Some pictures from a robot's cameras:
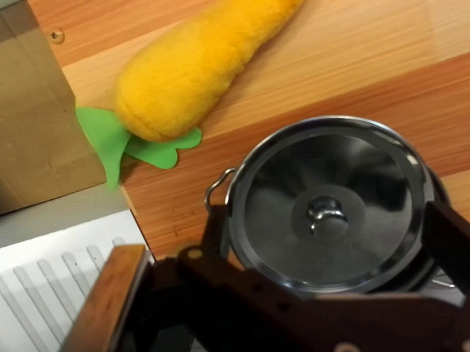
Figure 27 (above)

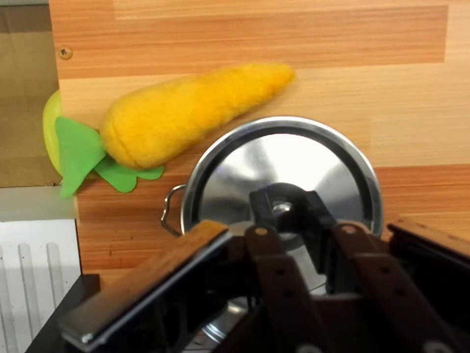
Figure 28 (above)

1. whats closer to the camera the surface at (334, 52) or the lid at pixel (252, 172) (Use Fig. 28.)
The lid at pixel (252, 172).
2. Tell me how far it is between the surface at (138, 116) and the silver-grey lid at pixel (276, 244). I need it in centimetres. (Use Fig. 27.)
8.8cm.
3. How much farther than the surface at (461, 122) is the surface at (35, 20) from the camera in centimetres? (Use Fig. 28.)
6.1cm.
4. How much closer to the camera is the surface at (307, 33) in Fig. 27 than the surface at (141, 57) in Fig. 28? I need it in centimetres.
3.5cm.
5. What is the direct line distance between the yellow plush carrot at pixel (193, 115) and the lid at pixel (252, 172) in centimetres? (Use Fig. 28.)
4.2cm.
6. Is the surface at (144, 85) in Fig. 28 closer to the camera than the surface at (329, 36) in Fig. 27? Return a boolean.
False
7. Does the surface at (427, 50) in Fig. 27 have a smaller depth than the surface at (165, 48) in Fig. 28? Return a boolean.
True
